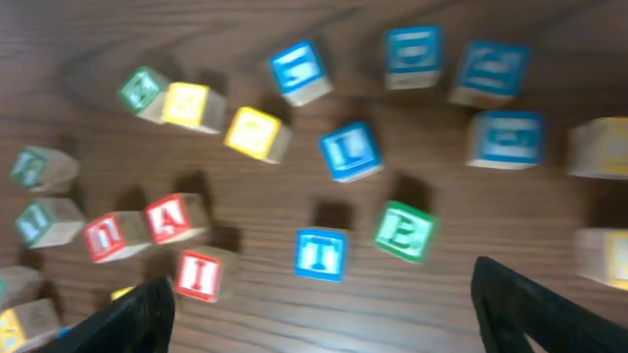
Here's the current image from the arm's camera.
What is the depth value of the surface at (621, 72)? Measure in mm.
207
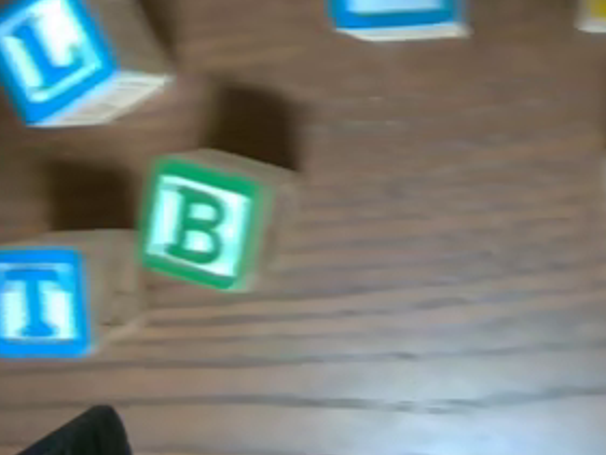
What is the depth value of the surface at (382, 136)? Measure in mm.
200
